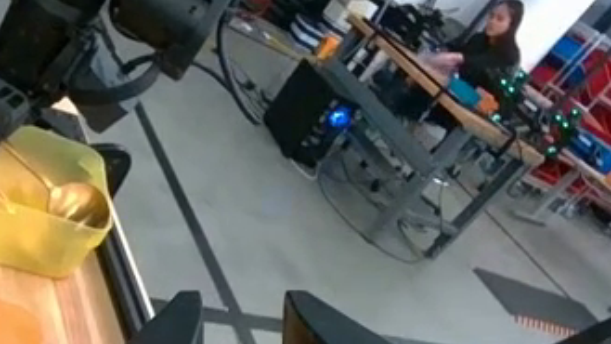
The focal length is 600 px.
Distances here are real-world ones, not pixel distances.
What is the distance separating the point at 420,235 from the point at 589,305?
1767 mm

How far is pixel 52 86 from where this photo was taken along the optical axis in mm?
416

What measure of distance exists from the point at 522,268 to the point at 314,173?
6.189ft

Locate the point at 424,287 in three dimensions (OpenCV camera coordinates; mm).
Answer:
(619, 620, 3357)

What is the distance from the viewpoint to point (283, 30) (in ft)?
19.02

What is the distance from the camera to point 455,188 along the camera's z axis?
12.871ft

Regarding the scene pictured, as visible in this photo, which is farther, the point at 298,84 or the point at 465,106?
the point at 298,84

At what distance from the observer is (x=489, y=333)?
335.9 cm

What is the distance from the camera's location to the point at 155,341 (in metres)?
0.08

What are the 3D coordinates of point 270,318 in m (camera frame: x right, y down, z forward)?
(-0.135, 0.545, 2.231)

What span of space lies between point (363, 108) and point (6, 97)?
3.32m

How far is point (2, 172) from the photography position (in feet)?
1.73

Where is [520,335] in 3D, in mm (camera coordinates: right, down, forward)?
(1199, 933, 3619)

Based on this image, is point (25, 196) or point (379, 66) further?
point (379, 66)

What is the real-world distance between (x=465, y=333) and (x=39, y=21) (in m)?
3.12

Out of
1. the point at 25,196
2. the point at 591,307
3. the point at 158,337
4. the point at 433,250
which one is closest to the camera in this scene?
the point at 158,337

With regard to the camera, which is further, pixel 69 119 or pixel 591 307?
pixel 591 307

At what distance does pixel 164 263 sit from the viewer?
209.4 centimetres

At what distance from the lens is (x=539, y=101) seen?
3.50 meters

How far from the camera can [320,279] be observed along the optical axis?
2736 millimetres

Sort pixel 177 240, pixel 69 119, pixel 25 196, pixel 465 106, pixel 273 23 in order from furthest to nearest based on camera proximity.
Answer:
pixel 273 23, pixel 465 106, pixel 177 240, pixel 69 119, pixel 25 196

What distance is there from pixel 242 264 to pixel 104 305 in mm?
1951

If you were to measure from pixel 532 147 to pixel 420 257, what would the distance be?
0.84 meters
